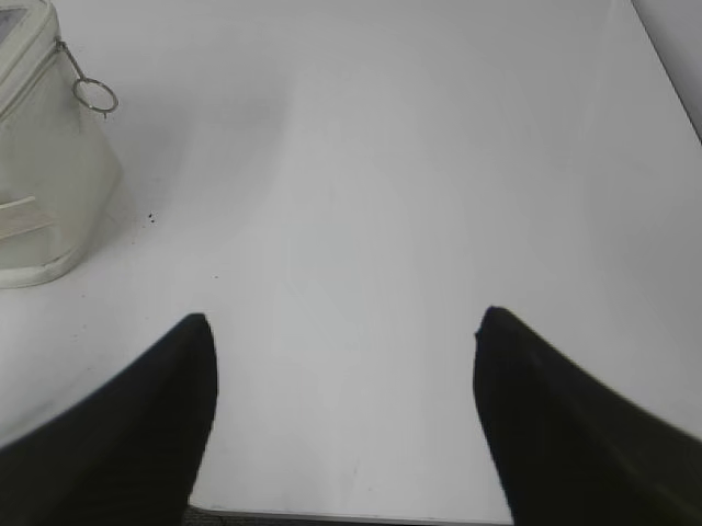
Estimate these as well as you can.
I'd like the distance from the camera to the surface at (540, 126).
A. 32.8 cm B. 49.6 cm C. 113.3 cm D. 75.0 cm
B
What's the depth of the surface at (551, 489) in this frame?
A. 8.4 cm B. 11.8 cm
A
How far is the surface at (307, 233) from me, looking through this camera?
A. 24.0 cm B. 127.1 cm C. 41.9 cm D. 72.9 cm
C
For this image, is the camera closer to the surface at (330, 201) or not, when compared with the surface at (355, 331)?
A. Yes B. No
B
